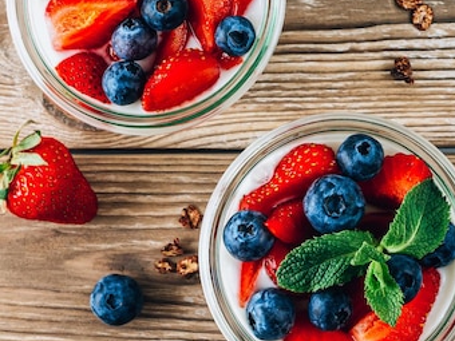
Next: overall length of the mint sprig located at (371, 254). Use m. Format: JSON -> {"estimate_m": 0.048}
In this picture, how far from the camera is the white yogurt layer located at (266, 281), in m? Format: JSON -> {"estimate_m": 0.362}
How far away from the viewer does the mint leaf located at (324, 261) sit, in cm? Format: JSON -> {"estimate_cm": 33.9}
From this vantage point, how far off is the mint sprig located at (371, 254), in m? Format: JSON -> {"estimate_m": 0.338}
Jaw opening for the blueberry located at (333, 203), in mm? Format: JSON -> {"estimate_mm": 16}
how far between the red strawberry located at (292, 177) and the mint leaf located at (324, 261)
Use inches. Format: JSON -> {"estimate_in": 1.2}
